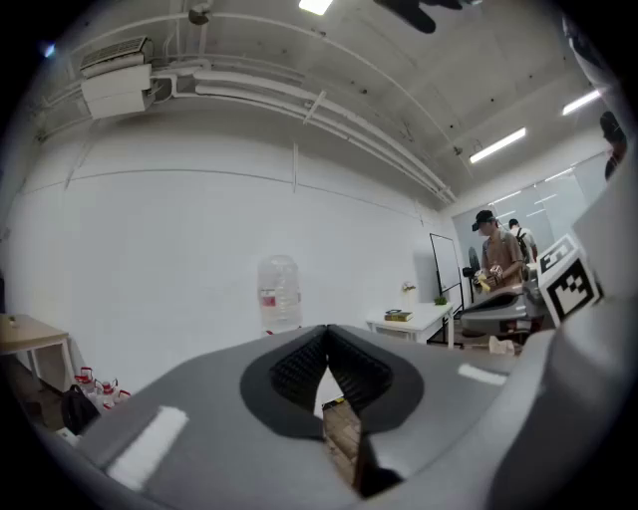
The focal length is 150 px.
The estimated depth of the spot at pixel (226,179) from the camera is 106 cm.
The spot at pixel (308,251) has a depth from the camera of 127 cm.
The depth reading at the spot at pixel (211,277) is 88 cm.
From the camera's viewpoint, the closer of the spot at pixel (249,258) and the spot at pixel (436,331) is the spot at pixel (249,258).
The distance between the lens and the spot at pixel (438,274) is 181 cm.
